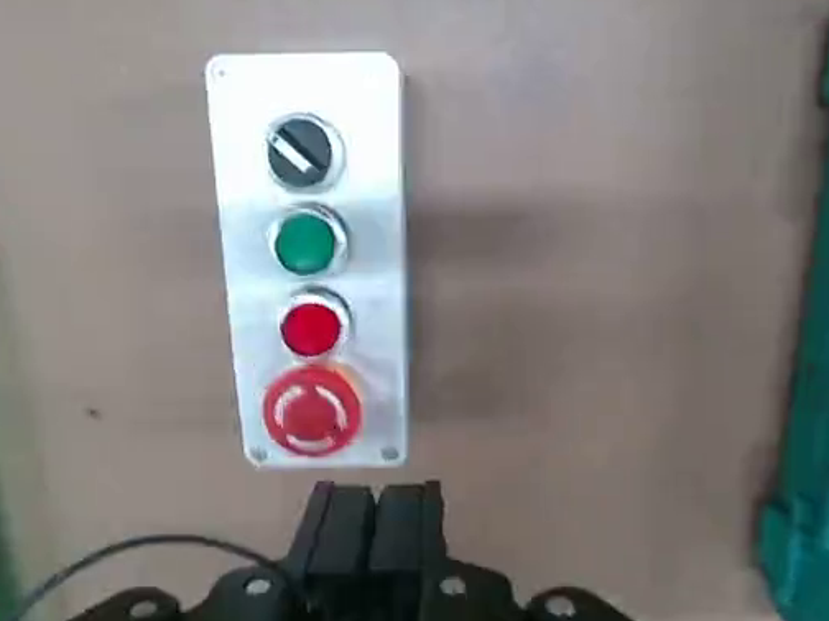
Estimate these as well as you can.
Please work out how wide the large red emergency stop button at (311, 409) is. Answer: Around 38 millimetres.
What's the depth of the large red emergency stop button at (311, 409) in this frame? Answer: Around 248 millimetres.
